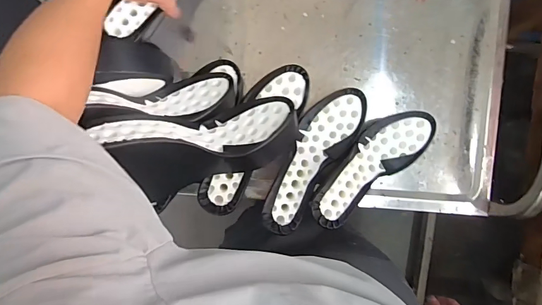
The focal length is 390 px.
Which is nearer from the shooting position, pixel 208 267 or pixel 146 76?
pixel 208 267

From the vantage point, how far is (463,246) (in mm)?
1382

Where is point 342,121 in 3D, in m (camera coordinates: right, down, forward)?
(0.118, -0.050, 0.634)

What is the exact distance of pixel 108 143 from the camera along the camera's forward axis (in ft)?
1.485

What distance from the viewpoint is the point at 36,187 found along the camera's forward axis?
11.20 inches

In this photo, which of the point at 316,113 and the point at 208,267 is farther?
the point at 316,113

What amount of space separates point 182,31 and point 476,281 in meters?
1.323

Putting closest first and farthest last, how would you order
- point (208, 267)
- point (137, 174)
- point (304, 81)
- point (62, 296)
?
1. point (62, 296)
2. point (208, 267)
3. point (137, 174)
4. point (304, 81)

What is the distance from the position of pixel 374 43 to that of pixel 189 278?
530 mm

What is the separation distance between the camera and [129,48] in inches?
22.39

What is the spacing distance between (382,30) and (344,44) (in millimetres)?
72

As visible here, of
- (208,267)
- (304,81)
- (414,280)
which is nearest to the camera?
(208,267)

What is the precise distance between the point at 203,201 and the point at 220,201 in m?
0.024

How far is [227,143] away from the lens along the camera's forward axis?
539mm

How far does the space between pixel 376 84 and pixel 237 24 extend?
0.258 m

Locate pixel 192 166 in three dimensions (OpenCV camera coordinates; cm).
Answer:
(-10.7, 1.9, 56.0)

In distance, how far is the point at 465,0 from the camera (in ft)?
2.186

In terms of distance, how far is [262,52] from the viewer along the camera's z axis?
68.4 cm

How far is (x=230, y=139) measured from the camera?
54.1cm

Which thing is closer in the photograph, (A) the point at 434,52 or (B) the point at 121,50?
(B) the point at 121,50

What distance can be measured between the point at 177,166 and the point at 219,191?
67mm

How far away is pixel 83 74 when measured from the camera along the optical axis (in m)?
0.417

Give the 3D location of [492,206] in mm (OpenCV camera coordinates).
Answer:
(394, 95, 663)
